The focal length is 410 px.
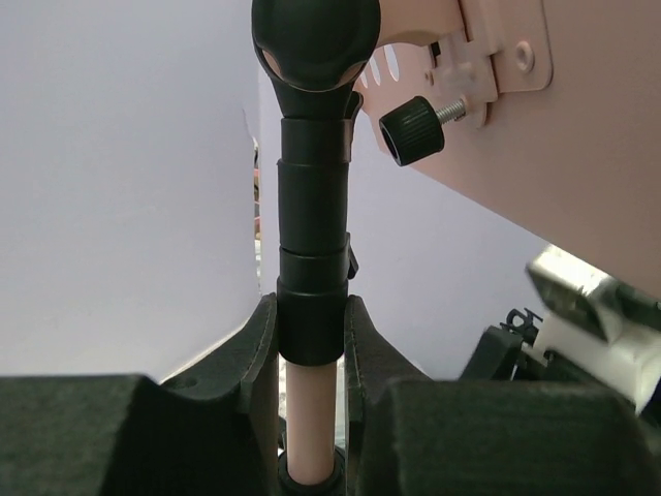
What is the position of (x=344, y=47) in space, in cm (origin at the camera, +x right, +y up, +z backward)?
(0.3, 5.0, -9.8)

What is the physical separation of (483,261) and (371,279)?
215mm

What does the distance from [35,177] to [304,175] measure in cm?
49.9

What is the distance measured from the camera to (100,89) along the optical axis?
52.1cm

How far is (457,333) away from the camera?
29.18 inches

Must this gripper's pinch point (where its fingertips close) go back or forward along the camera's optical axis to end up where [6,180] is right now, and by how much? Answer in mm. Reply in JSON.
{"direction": "forward", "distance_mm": 300}

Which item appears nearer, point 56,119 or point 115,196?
point 56,119

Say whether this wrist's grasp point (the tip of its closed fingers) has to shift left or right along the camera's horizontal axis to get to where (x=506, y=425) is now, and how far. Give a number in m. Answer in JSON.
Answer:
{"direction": "right", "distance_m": 0.020}

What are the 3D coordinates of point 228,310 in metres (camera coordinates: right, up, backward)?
(-0.220, -0.120, -0.846)

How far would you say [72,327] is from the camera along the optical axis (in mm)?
550

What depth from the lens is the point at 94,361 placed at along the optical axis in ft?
1.93

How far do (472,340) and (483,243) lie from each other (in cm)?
18.4

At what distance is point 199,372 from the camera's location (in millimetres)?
79

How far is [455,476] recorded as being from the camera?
0.03 meters

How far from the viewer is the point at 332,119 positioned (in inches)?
4.46

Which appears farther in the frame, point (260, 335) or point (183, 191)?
point (183, 191)

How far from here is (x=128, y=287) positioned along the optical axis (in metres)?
0.62

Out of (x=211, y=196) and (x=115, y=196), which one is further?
(x=211, y=196)

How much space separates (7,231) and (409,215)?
1.874ft

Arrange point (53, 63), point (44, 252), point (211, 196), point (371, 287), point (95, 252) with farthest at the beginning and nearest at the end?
point (371, 287) > point (211, 196) > point (95, 252) > point (44, 252) > point (53, 63)

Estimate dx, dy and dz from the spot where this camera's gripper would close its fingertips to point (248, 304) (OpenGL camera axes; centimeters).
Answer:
(-18.5, -9.6, -75.9)

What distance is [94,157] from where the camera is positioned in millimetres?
531

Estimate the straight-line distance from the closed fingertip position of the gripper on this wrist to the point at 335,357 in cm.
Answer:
2.1

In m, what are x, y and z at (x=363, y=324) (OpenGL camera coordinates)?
(0.008, -0.020, -0.112)

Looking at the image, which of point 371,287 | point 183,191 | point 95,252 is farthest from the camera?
point 371,287

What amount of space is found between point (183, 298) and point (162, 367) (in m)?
0.12

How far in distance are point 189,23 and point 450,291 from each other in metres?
0.62
